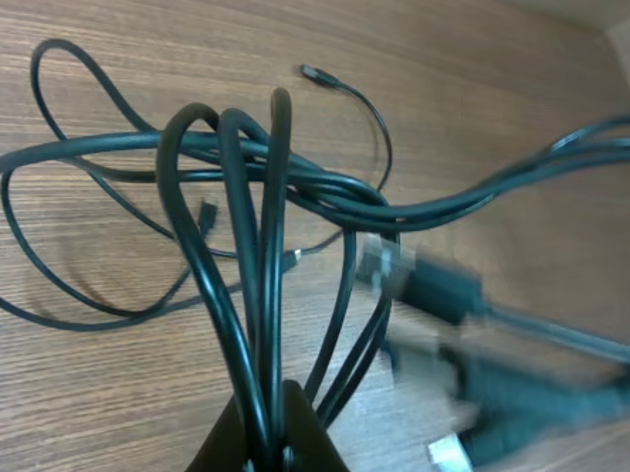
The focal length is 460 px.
the spot at pixel (293, 406) or the spot at pixel (136, 393) nearer camera = the spot at pixel (293, 406)
foreground pick, the spot at pixel (335, 77) vs the spot at pixel (619, 240) = the spot at pixel (335, 77)
the spot at pixel (119, 461) distance from viewpoint = 9.3 in
the spot at pixel (399, 465) depth estimate = 12.9 in
depth of the spot at pixel (295, 148) = 14.1 in
the spot at pixel (335, 77) ↔ the spot at pixel (136, 393) distance = 11.5 in
